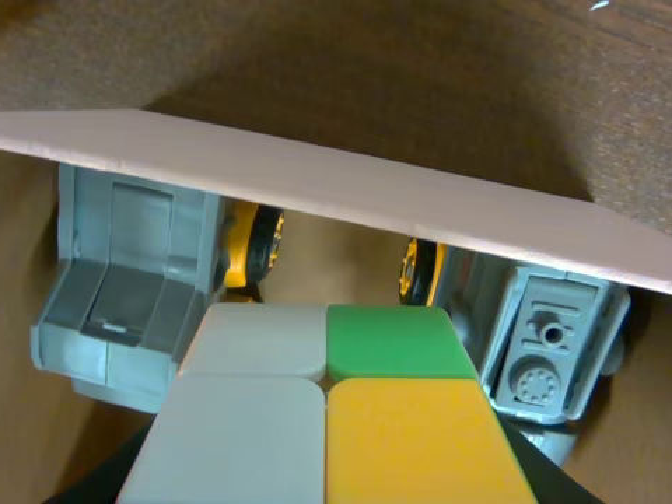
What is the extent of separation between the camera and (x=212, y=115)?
7.01 inches

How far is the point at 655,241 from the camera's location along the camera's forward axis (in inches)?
4.96

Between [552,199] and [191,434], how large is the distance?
147 mm

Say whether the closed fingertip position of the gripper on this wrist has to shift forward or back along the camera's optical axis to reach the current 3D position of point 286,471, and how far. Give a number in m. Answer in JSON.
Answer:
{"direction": "back", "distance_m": 0.036}

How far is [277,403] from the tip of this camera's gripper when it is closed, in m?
0.026

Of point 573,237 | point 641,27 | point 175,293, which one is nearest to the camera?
point 573,237

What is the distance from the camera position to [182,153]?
0.336 feet

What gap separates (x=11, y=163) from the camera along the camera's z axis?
11.3 centimetres

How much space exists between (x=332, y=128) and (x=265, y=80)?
31 millimetres

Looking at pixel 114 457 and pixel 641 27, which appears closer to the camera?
pixel 114 457

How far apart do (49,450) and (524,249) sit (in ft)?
0.586

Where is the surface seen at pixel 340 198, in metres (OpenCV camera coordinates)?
(0.001, -0.011, 0.092)

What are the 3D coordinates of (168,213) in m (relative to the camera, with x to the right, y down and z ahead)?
(-0.047, -0.011, 0.125)

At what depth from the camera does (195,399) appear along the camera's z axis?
71mm

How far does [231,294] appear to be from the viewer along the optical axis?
169mm

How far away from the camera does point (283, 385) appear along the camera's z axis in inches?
2.94

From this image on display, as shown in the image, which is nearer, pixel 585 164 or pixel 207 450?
pixel 207 450

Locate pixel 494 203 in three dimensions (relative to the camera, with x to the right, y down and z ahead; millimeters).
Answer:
(43, -13, 124)

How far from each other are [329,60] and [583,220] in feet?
0.338

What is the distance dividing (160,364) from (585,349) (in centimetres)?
11.5

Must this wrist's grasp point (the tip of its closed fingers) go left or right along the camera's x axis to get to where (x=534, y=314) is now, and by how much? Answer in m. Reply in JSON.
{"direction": "right", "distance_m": 0.056}

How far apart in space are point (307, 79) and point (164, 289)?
0.096 meters

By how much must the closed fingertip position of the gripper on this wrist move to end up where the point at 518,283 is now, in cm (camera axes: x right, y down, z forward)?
(5.1, -2.7, 2.3)

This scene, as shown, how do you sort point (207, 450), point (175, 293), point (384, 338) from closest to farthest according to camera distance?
point (207, 450), point (384, 338), point (175, 293)

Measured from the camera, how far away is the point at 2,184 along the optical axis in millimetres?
111

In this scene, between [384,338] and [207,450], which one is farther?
[384,338]

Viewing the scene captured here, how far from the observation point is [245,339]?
0.086m
